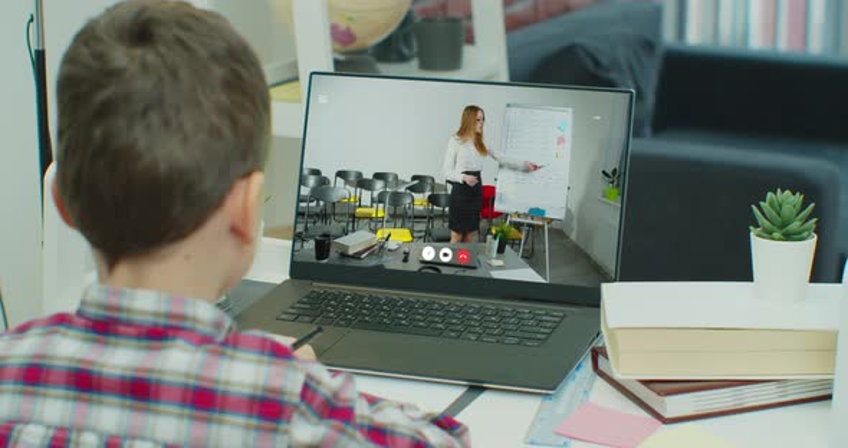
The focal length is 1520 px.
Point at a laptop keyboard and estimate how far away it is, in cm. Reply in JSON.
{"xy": [424, 316], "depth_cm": 158.5}
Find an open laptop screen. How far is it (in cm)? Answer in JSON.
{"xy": [460, 185], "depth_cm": 165.1}
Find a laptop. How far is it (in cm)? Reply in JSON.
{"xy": [433, 276], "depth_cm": 165.8}
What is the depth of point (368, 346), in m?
1.516
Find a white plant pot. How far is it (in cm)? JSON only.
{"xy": [782, 269], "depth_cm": 147.8}
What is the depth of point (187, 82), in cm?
117.6
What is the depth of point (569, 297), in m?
1.622
